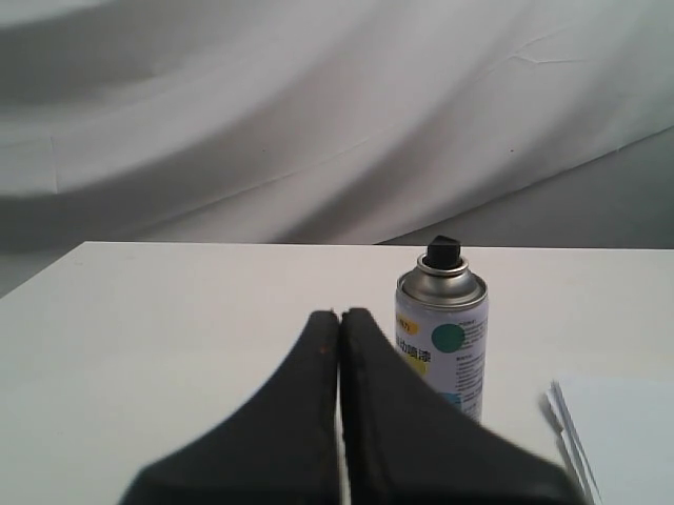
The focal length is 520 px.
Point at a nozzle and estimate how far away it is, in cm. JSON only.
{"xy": [442, 251], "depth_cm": 30.9}
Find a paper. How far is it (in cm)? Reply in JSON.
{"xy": [621, 443], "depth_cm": 37.0}
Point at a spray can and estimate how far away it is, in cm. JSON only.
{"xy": [442, 337], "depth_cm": 29.3}
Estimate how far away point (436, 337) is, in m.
0.295
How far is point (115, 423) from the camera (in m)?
0.414
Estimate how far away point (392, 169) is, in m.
0.916
